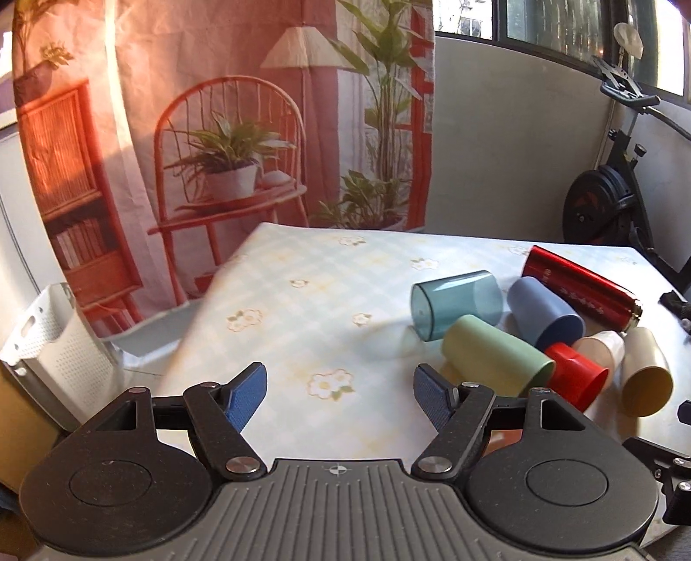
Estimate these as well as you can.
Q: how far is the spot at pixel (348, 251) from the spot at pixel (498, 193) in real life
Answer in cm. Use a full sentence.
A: The direct distance between the spot at pixel (498, 193) and the spot at pixel (348, 251) works out to 116.8 centimeters.
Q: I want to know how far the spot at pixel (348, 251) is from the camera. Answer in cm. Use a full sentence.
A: The z-distance from the camera to the spot at pixel (348, 251) is 50.0 centimeters.
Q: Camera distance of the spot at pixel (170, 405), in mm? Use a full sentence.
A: In this image, the depth of the spot at pixel (170, 405) is roughly 84 millimeters.
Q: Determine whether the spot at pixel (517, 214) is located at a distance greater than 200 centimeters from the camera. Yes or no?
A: No.
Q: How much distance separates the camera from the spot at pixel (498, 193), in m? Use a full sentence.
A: Seen from the camera, the spot at pixel (498, 193) lies at a depth of 1.355 meters.
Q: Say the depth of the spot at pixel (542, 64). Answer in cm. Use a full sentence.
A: Relative to the camera, the spot at pixel (542, 64) sits at a depth of 98.4 centimeters.
